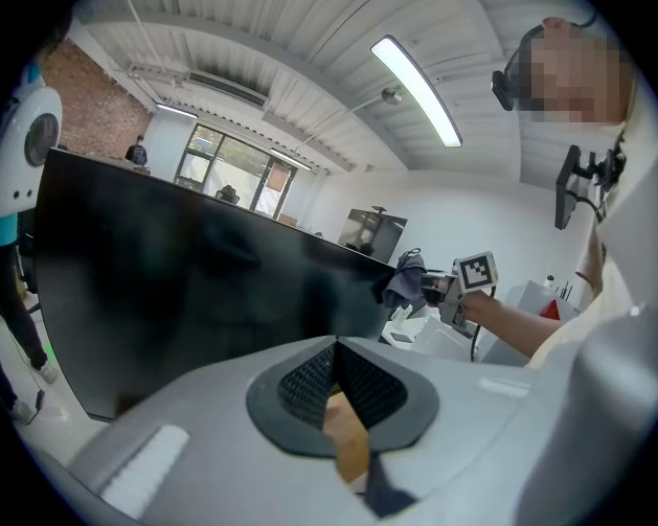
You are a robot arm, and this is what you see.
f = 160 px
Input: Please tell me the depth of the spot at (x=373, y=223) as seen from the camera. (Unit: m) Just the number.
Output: 2.182
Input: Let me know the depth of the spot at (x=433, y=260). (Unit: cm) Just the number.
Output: 179.8
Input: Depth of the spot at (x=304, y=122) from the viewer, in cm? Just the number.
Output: 240.2
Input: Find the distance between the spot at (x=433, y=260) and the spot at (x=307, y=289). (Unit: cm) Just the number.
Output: 209.5
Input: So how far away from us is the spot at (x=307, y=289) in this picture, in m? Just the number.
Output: 0.205
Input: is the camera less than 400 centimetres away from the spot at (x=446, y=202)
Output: Yes.
